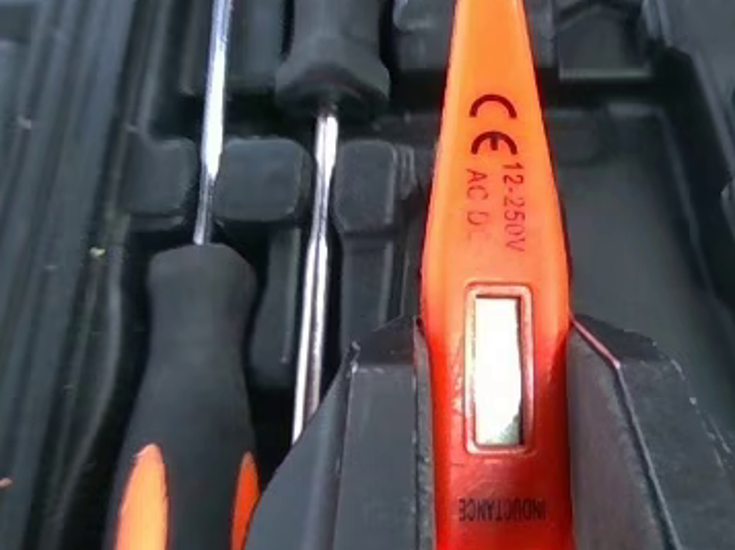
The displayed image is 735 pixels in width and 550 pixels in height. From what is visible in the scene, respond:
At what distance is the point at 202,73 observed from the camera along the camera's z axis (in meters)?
0.18

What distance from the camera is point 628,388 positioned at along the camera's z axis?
0.07 metres

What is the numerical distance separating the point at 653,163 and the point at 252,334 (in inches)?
3.65

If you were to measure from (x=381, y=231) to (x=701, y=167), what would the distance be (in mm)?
67

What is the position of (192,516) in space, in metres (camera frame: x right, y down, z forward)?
(-0.026, 0.037, 0.124)

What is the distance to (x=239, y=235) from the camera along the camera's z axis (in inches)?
6.22

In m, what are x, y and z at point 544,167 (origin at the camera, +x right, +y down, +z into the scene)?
(0.022, -0.013, 0.098)

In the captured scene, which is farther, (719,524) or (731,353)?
(731,353)

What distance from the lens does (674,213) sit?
0.17 m

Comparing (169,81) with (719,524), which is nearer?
(719,524)

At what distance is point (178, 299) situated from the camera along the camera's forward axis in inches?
5.75

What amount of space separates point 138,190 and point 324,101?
0.04 metres

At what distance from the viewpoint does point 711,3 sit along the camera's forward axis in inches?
6.65

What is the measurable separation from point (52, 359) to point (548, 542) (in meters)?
0.09

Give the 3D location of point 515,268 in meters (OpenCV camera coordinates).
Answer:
(0.017, -0.001, 0.092)

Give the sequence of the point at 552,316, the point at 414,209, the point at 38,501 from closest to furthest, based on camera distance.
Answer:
the point at 552,316
the point at 38,501
the point at 414,209

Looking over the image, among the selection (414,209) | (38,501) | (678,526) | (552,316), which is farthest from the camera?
(414,209)

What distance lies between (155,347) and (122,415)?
13 mm

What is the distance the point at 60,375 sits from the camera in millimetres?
138

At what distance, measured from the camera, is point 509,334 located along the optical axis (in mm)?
89

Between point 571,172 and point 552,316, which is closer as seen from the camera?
point 552,316

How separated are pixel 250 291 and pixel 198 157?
33 millimetres

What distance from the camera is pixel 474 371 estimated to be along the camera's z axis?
88 mm
